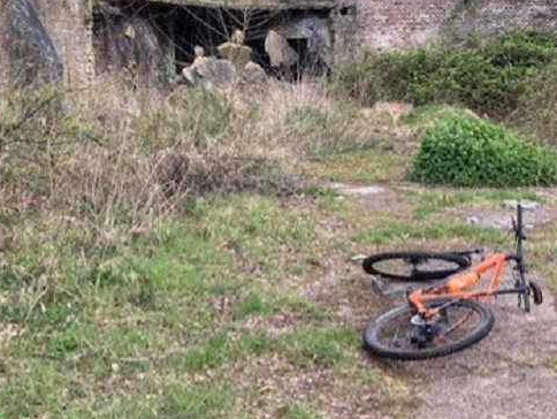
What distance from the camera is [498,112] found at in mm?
20121

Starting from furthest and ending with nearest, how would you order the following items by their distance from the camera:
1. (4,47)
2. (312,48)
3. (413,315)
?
(312,48), (4,47), (413,315)

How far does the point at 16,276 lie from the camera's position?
5722 mm

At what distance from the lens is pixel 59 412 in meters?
4.25

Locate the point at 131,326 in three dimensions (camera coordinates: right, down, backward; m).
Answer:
(-0.96, 0.76, -5.43)

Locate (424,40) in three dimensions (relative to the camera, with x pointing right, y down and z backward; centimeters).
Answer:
(407, -472, -2276)

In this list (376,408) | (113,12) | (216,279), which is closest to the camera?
(376,408)

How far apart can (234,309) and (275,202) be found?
355cm

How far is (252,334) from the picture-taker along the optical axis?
545cm

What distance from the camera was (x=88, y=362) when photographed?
16.0ft

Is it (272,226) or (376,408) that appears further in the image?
(272,226)

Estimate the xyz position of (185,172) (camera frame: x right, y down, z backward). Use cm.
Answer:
(-99, -40, -884)

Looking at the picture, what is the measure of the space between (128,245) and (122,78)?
16.3 ft

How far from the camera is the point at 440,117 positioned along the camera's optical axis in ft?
54.5

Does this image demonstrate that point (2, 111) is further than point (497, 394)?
Yes

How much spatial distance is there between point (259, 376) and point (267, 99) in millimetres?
9901

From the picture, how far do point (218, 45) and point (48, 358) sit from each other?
1884cm

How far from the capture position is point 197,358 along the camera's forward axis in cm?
499

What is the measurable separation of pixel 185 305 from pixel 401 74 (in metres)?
16.9

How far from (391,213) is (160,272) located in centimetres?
384

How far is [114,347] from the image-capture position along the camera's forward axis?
5.05 meters

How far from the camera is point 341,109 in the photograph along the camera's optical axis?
1594 centimetres
